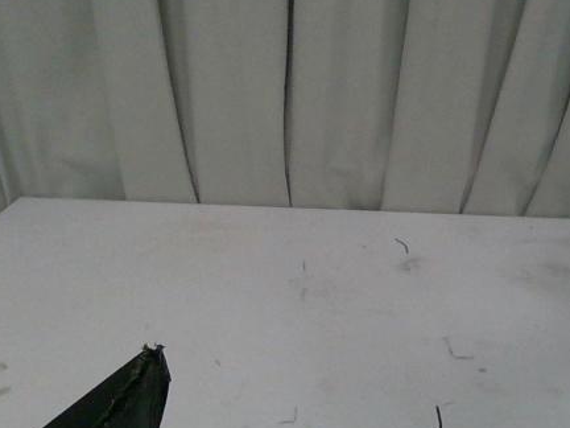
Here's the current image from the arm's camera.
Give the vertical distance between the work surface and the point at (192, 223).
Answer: 0.0 cm.
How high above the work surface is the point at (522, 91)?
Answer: 17.5 cm.
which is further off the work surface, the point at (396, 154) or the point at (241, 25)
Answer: The point at (241, 25).
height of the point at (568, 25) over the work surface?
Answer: 24.6 cm.
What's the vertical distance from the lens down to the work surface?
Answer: 32.7 cm.
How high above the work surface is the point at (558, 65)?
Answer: 20.5 cm.
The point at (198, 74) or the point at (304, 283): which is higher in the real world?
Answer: The point at (198, 74).
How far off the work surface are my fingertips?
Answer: 25.6 cm.
